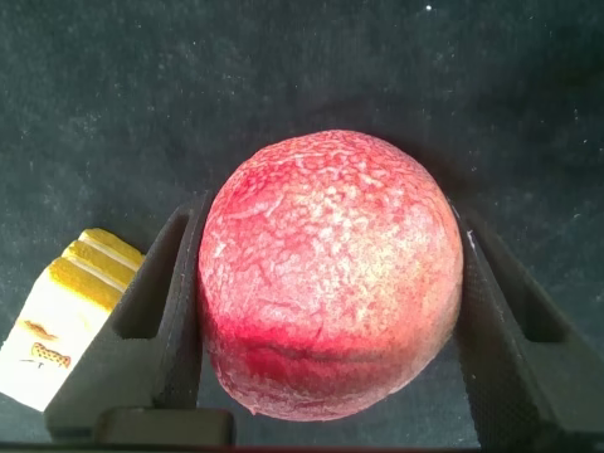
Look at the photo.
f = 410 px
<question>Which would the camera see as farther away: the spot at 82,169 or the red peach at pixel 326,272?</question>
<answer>The spot at 82,169.</answer>
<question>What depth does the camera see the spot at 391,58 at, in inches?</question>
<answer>4in.</answer>
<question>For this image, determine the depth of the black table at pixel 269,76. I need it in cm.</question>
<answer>11cm.</answer>
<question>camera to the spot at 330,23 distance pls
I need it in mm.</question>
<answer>102mm.</answer>
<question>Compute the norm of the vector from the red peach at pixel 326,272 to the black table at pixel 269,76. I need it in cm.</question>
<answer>6cm.</answer>
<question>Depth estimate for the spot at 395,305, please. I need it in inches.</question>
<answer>4in.</answer>
